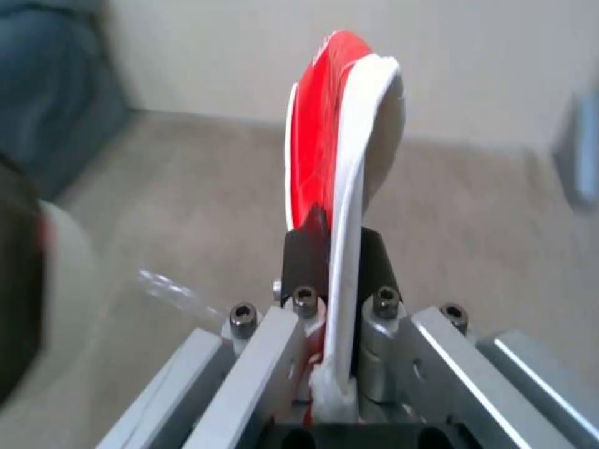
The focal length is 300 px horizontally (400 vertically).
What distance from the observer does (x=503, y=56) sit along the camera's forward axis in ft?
1.948

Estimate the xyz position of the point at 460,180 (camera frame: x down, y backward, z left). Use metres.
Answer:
(-0.072, -0.681, -0.357)

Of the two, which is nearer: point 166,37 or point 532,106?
point 532,106

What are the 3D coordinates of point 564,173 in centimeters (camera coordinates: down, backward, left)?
(-7.9, -64.0, -55.6)

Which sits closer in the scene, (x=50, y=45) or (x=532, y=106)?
(x=532, y=106)

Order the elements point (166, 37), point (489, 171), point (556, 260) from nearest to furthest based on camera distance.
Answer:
1. point (556, 260)
2. point (489, 171)
3. point (166, 37)

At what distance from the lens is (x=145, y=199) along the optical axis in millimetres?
801

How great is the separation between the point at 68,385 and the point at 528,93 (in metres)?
0.972

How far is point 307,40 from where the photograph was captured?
2.323 ft

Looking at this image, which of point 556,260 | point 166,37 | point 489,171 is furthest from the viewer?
point 166,37

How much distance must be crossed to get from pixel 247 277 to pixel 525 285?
50.3 cm

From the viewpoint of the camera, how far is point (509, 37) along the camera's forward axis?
57.2cm

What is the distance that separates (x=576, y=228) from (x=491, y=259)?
17.1 cm

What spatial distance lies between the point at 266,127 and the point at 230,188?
0.673 ft

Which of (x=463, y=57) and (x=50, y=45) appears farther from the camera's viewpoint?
(x=50, y=45)

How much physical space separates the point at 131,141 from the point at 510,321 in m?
1.040

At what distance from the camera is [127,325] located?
1.934ft

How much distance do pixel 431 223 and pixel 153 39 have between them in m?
0.814

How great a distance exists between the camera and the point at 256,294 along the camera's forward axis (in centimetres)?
59.4

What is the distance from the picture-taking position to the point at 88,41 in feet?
2.786

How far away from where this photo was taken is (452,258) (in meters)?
0.573

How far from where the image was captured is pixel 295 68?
2.511 ft

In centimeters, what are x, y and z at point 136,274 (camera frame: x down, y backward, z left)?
(8.3, -66.2, 35.7)
